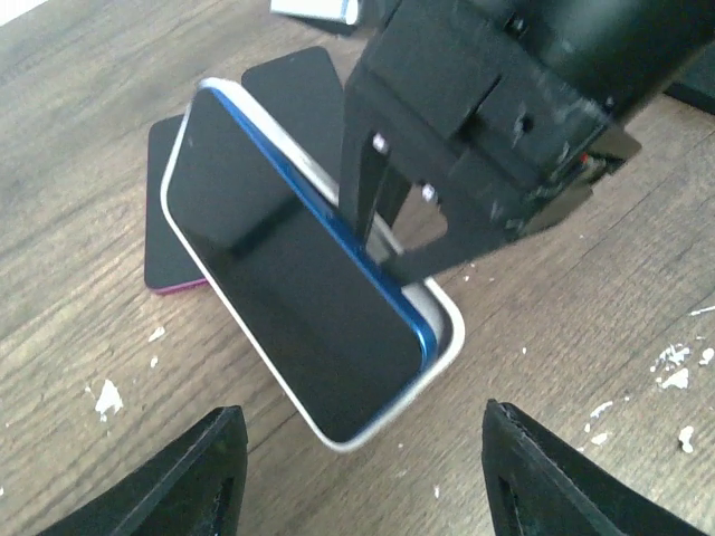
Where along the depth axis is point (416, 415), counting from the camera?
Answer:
approximately 21.8 cm
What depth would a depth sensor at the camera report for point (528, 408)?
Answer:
approximately 21.3 cm
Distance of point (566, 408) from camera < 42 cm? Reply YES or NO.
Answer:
YES
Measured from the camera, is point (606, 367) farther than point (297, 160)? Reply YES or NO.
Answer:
YES
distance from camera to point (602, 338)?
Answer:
approximately 22.2 cm
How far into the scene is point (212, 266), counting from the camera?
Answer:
approximately 20.1 cm
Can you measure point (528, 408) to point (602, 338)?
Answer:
approximately 5.4 cm
